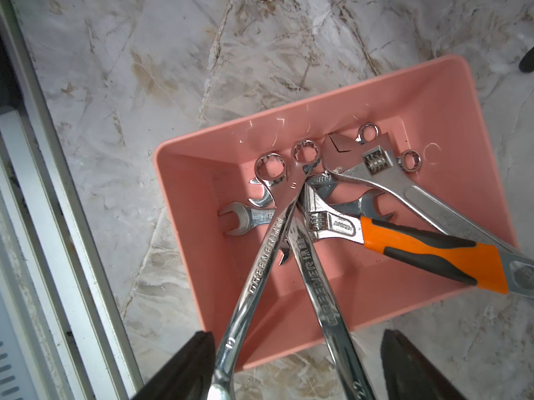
How far away along the pointing direction is the orange-handled adjustable wrench near column 431, row 250 from the gripper fingertips?
Approximately 81 millimetres.

How much left-right adjustment before the fingers are lined up with the orange-handled adjustable wrench near column 431, row 250?
It comes to 96 millimetres right.

